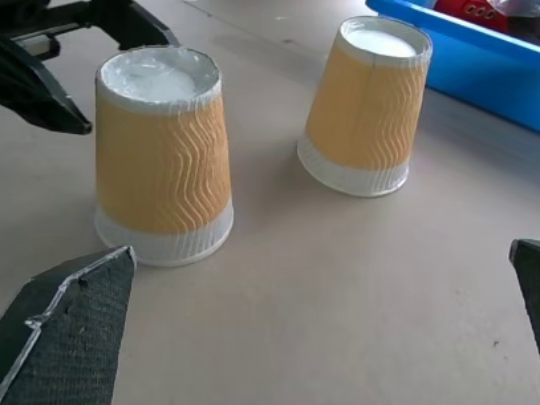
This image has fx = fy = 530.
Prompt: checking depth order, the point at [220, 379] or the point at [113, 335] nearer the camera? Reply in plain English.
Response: It's the point at [113, 335].

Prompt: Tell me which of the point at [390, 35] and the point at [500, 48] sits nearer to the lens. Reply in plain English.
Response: The point at [390, 35], it seems.

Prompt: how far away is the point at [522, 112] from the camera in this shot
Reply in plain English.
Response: About 0.388 meters from the camera.

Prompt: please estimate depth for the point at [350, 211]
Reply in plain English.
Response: Roughly 0.300 meters from the viewpoint.

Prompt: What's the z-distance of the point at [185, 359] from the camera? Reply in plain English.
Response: Approximately 0.220 meters.

